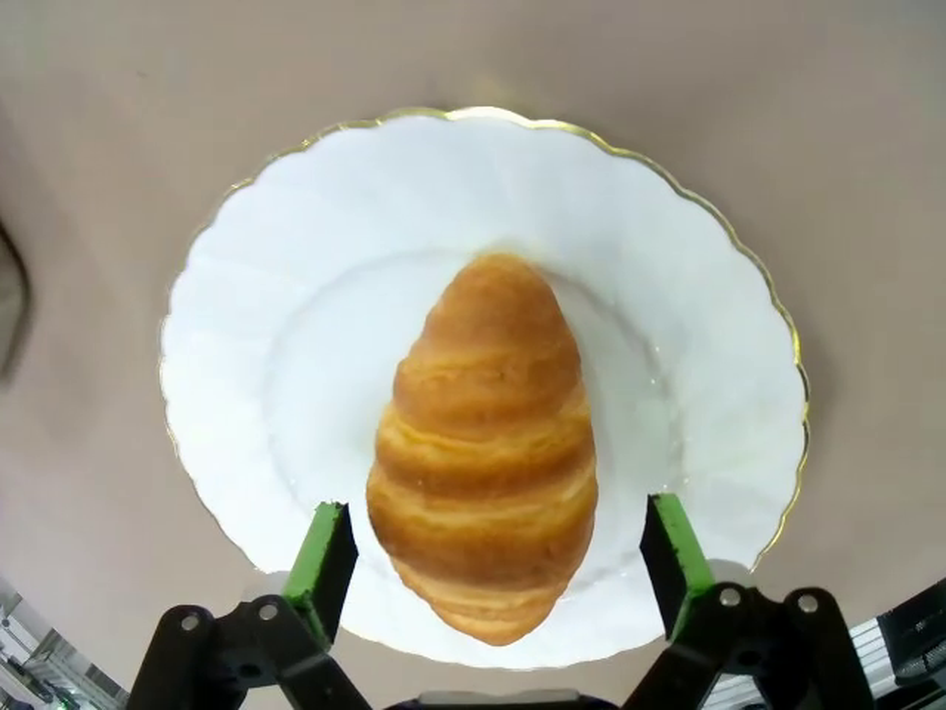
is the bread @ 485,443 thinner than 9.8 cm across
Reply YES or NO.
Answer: YES.
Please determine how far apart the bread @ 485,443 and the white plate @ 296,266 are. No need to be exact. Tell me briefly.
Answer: The white plate @ 296,266 lies at a distance from the bread @ 485,443 of about 7 cm.
